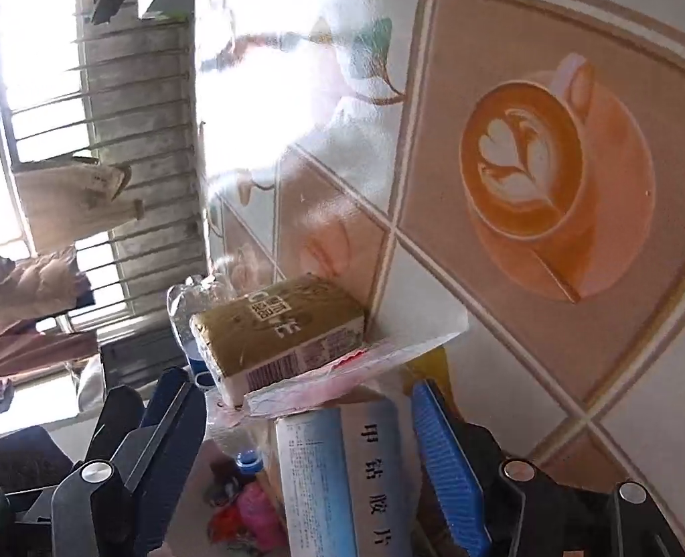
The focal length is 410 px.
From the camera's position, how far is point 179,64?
1.886 metres

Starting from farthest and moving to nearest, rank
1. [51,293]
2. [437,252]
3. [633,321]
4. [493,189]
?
[51,293] → [437,252] → [493,189] → [633,321]

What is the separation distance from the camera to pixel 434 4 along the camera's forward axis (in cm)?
9.3

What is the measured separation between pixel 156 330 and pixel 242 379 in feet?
5.928

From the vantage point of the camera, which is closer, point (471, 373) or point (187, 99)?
point (471, 373)

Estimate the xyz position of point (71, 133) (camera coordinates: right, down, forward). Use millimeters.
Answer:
(-1400, -783, 1722)

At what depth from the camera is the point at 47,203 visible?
5.523 ft

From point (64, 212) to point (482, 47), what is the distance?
2.251 meters

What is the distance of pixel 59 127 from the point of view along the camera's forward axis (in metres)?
1.656

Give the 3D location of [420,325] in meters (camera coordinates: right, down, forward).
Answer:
(0.027, 0.016, 0.141)

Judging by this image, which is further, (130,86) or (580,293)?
(130,86)

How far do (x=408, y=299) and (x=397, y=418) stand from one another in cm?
6.5

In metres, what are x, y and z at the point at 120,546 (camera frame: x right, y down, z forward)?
(-0.041, 0.050, 0.057)

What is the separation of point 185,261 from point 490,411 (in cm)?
260.1

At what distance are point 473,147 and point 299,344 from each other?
3.95 inches

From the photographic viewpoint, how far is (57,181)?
65.94 inches

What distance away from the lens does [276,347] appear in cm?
15.8

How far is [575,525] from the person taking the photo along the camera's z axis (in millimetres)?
63

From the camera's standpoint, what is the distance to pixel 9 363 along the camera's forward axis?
1.436m

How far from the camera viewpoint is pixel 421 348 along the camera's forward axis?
141 millimetres

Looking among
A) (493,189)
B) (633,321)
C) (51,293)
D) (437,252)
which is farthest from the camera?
(51,293)

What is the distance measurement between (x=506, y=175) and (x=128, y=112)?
89.62 inches

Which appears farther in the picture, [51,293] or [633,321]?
[51,293]
